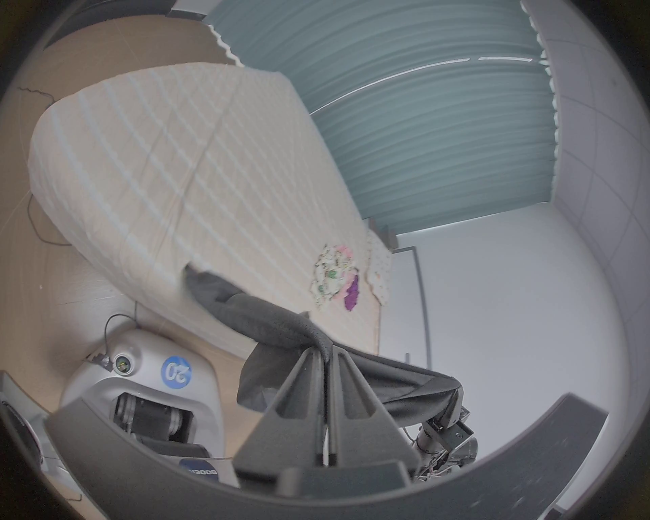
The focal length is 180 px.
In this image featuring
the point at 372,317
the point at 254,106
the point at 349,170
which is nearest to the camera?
the point at 254,106

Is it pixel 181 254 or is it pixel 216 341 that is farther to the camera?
pixel 216 341

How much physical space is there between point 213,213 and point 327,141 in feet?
5.204

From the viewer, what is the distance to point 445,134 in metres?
1.197

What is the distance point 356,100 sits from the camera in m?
1.196

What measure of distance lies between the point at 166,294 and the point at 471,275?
2.015 meters

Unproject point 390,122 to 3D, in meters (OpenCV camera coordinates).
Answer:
(0.603, -1.241, 1.277)

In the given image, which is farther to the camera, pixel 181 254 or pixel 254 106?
pixel 254 106

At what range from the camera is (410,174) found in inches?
63.00

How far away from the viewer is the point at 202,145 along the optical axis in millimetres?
371

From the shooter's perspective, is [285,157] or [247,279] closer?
[247,279]

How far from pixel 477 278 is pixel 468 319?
1.408 feet

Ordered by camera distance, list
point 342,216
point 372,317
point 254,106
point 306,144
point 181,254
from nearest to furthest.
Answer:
point 181,254, point 254,106, point 306,144, point 342,216, point 372,317

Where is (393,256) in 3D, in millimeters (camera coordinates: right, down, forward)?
(799, -37, 1943)

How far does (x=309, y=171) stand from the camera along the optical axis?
0.911 meters

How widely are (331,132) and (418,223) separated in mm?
1473

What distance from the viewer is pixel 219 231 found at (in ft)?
1.337

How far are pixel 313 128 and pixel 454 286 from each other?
5.849ft

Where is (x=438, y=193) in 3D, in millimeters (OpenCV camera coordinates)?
(1270, -740, 1660)

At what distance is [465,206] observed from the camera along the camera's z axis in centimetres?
166.5

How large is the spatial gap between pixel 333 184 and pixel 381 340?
133.2 cm

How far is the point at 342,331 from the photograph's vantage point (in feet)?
2.972

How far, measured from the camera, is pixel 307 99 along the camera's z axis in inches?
49.41
